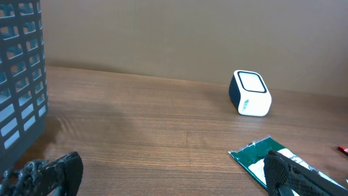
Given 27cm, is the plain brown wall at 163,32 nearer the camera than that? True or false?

False

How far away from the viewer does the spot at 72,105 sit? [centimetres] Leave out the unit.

40.6

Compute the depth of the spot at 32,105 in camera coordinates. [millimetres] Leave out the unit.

267

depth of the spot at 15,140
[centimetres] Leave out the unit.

24.5

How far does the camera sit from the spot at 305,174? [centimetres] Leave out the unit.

6.8

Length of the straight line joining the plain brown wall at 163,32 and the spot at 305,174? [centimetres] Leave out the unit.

54.6

